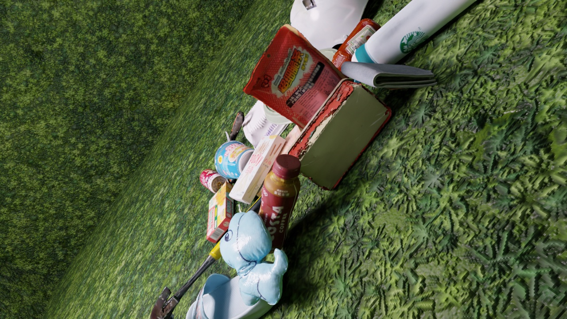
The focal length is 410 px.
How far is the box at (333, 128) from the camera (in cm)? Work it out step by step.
Edge pixels: (370, 92), (305, 176)
True size ~ 17.1 cm
Apparent size = sqrt((370 - 305)**2 + (176 - 92)**2) = 106 px
Distance = focal length * true size / apparent size = 410 * 17.1 / 106 = 66.1 cm
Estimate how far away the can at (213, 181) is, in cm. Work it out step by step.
Edge pixels: (201, 172), (221, 186)
True size ~ 6.7 cm
Apparent size = sqrt((221 - 201)**2 + (186 - 172)**2) = 24 px
Distance = focal length * true size / apparent size = 410 * 6.7 / 24 = 114.5 cm
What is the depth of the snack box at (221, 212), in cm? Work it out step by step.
Edge pixels: (223, 184), (218, 240)
True size ~ 13.8 cm
Apparent size = sqrt((223 - 218)**2 + (240 - 184)**2) = 56 px
Distance = focal length * true size / apparent size = 410 * 13.8 / 56 = 101.0 cm
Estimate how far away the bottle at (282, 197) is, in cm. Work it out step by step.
Edge pixels: (298, 158), (271, 252)
True size ~ 15.5 cm
Apparent size = sqrt((298 - 271)**2 + (252 - 158)**2) = 98 px
Distance = focal length * true size / apparent size = 410 * 15.5 / 98 = 64.8 cm
